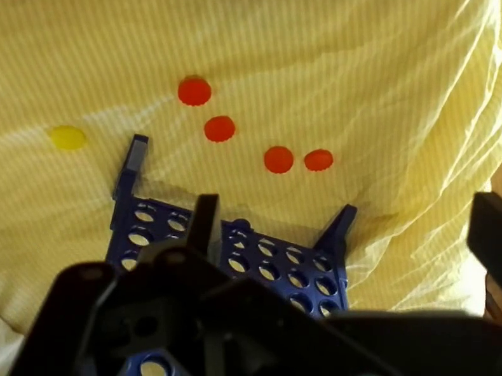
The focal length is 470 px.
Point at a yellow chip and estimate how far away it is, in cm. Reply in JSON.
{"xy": [67, 136], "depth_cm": 47.7}
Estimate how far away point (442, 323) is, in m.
0.095
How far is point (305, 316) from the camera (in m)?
0.089
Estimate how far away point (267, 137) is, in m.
0.501
